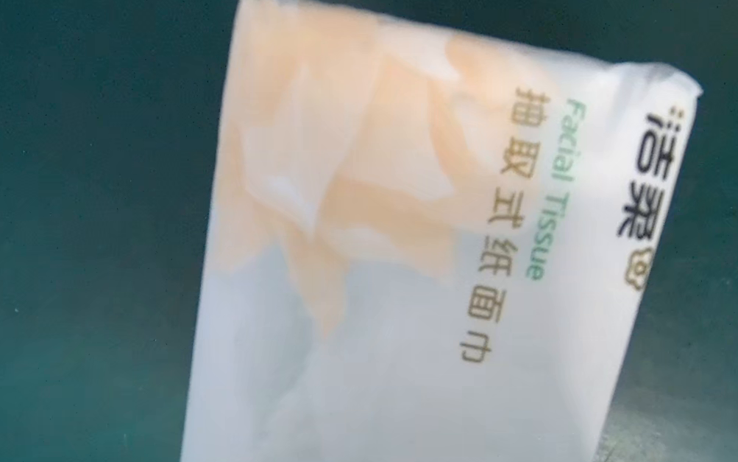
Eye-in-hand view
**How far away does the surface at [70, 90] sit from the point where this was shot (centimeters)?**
It's roughly 15.3 centimeters from the lens.

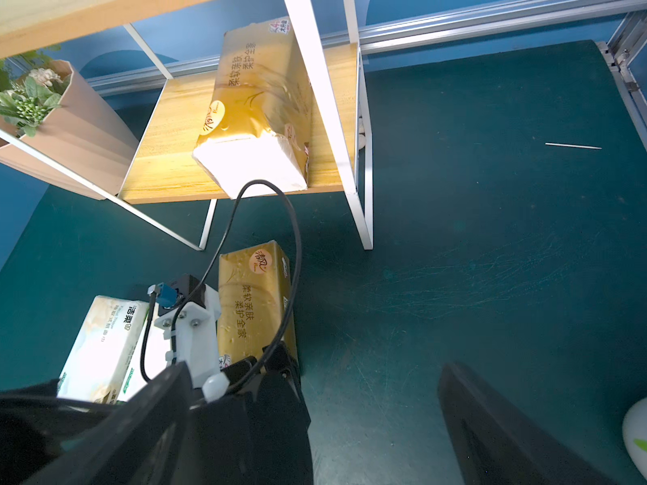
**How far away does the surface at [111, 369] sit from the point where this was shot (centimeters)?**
It's roughly 36.5 centimeters from the lens.

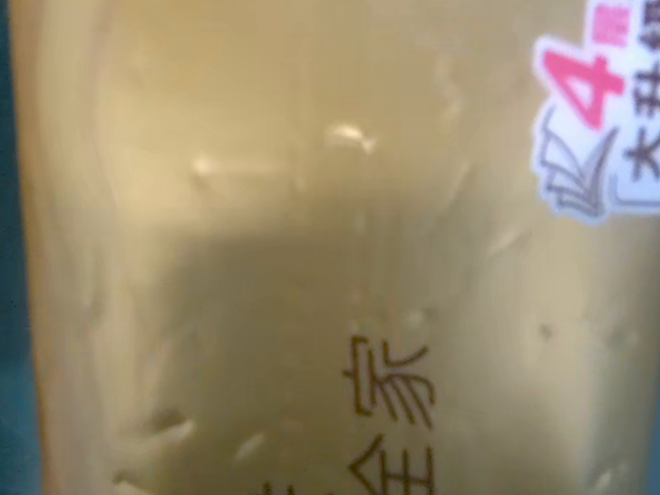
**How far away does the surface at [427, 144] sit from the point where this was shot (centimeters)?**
It's roughly 6.9 centimeters from the lens.

